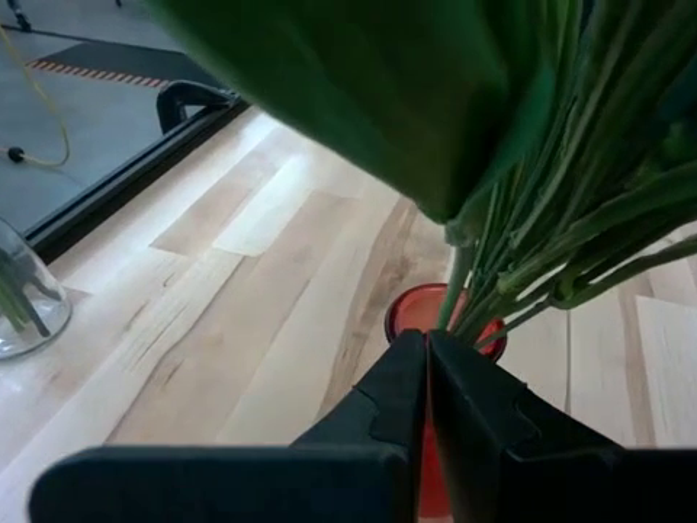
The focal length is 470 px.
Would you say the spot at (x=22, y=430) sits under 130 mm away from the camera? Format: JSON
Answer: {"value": false}
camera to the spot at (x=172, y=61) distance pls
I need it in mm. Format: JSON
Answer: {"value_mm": 3051}
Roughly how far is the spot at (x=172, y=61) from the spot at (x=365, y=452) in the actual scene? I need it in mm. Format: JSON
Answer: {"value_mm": 3458}
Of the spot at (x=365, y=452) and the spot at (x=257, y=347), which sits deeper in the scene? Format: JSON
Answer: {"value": "spot at (x=257, y=347)"}
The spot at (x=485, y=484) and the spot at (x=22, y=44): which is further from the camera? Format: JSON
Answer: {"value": "spot at (x=22, y=44)"}
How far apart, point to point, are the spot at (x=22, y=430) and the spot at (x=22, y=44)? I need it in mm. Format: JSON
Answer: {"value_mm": 3972}
